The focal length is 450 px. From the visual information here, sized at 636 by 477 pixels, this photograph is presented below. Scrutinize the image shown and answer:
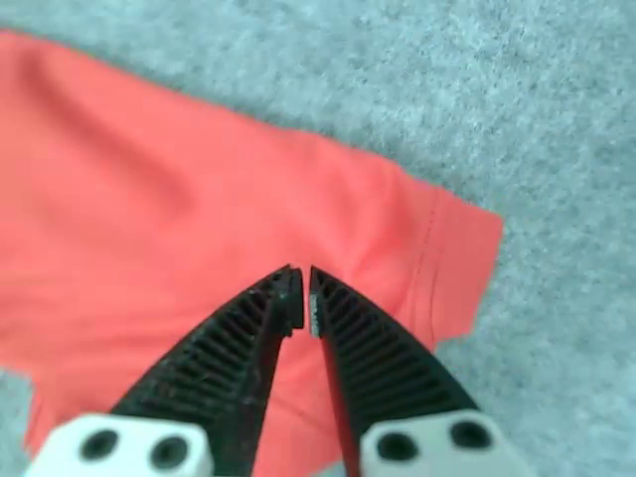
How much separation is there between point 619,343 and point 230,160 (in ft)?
0.66

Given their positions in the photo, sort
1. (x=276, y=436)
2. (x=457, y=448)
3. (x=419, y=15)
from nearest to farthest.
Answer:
(x=457, y=448) → (x=419, y=15) → (x=276, y=436)

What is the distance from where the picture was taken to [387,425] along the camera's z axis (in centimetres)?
7.8

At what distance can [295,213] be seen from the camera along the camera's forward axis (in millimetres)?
186

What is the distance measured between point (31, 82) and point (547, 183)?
210 mm

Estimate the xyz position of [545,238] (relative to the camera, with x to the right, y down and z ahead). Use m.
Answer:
(0.102, 0.003, 0.198)

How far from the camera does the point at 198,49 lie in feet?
0.56

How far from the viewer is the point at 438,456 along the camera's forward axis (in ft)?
0.24

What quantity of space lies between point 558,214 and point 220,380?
0.548 ft

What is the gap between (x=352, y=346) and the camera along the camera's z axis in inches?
3.96

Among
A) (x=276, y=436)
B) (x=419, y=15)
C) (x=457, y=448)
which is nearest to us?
(x=457, y=448)

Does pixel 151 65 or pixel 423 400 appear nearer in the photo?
pixel 423 400

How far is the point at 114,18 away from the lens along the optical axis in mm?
169

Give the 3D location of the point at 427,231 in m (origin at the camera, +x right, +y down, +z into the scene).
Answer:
(0.049, 0.000, 0.192)

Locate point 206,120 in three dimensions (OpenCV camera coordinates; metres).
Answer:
(-0.042, -0.044, 0.178)

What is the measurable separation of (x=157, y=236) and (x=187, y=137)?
0.139 ft

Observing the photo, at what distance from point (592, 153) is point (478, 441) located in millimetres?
158

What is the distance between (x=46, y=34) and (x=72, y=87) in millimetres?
23

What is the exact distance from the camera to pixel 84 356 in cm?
19.9

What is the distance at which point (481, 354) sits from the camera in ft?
0.69

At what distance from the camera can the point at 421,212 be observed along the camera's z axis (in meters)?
0.19

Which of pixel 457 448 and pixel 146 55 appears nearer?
pixel 457 448
